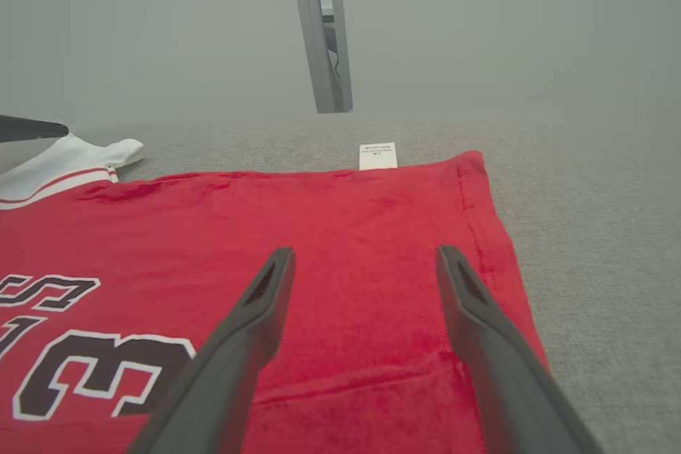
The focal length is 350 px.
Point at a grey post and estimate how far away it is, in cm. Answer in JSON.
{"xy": [315, 28], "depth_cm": 57.8}
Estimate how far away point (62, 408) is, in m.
0.135
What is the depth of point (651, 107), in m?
0.314
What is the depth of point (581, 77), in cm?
57.0
